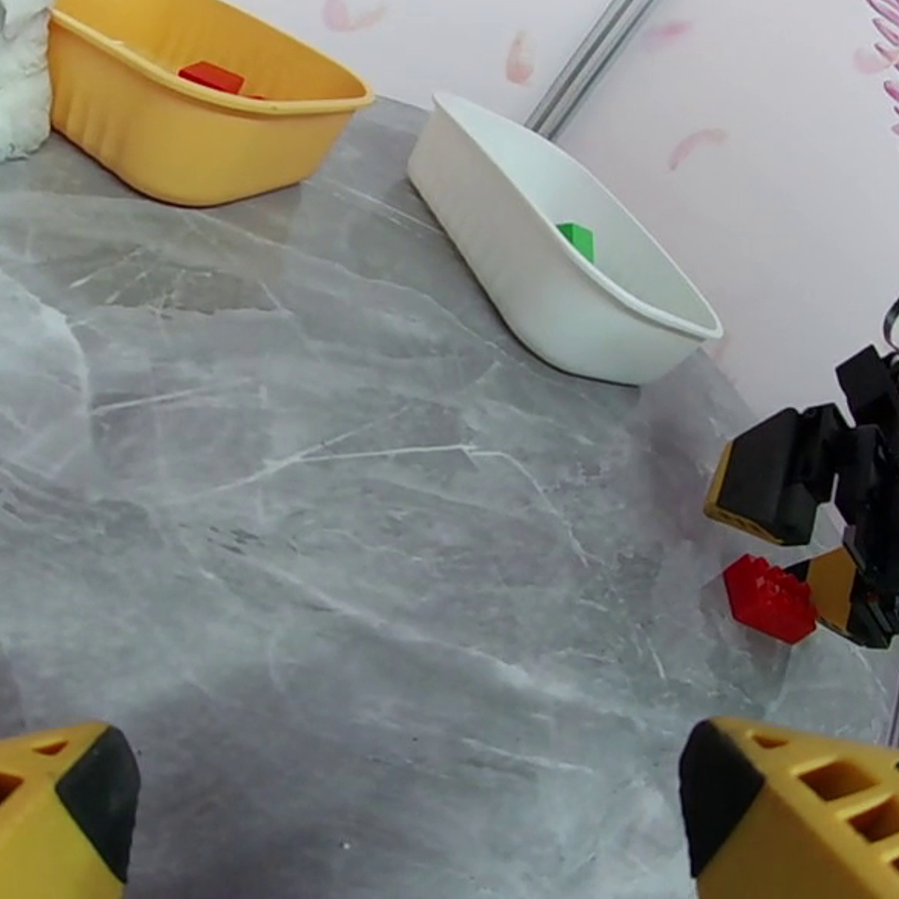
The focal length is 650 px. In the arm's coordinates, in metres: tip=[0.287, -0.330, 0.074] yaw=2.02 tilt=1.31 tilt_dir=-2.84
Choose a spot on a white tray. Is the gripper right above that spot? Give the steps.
White tray: at (624, 319)
Going straight down, the gripper lands at: (279, 828)
Error right in the image ≈ 0.129 m
Error up in the image ≈ 0.240 m
Image right, in the arm's axes = (cos(yaw), sin(yaw)) = (cos(2.02), sin(2.02)) = (-0.434, 0.901)
Image up, in the arm's axes = (-sin(yaw), cos(yaw)) = (-0.901, -0.434)
Move = error right * image right + error up * image up = 0.129 * (-0.434, 0.901) + 0.240 * (-0.901, -0.434) = (-0.272, 0.012) m
New position = tip + move = (0.287, -0.330) + (-0.272, 0.012) = (0.015, -0.318) m
Distance to move = sqrt((-0.272)^2 + 0.012^2) = 0.272 m
Lined up (within 0.02 m)? 0.272 >= 0.02, so no
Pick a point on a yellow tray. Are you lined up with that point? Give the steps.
Yellow tray: at (190, 144)
Going straight down, the gripper lands at: (279, 828)
Error right in the image ≈ -0.096 m
Error up in the image ≈ 0.233 m
Image right, in the arm's axes = (cos(yaw), sin(yaw)) = (cos(2.02), sin(2.02)) = (-0.434, 0.901)
Image up, in the arm's axes = (-sin(yaw), cos(yaw)) = (-0.901, -0.434)
Move = error right * image right + error up * image up = -0.096 * (-0.434, 0.901) + 0.233 * (-0.901, -0.434) = (-0.168, -0.188) m
New position = tip + move = (0.287, -0.330) + (-0.168, -0.188) = (0.119, -0.518) m
Distance to move = sqrt((-0.168)^2 + (-0.188)^2) = 0.252 m
Lined up (within 0.02 m)? 0.252 >= 0.02, so no
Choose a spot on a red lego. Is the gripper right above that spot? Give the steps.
Red lego: at (768, 599)
Going straight down, the gripper lands at: (279, 828)
Error right in the image ≈ 0.239 m
Error up in the image ≈ 0.122 m
Image right, in the arm's axes = (cos(yaw), sin(yaw)) = (cos(2.02), sin(2.02)) = (-0.434, 0.901)
Image up, in the arm's axes = (-sin(yaw), cos(yaw)) = (-0.901, -0.434)
Move = error right * image right + error up * image up = 0.239 * (-0.434, 0.901) + 0.122 * (-0.901, -0.434) = (-0.214, 0.162) m
New position = tip + move = (0.287, -0.330) + (-0.214, 0.162) = (0.073, -0.168) m
Distance to move = sqrt((-0.214)^2 + 0.162^2) = 0.268 m
Lined up (within 0.02 m)? 0.268 >= 0.02, so no
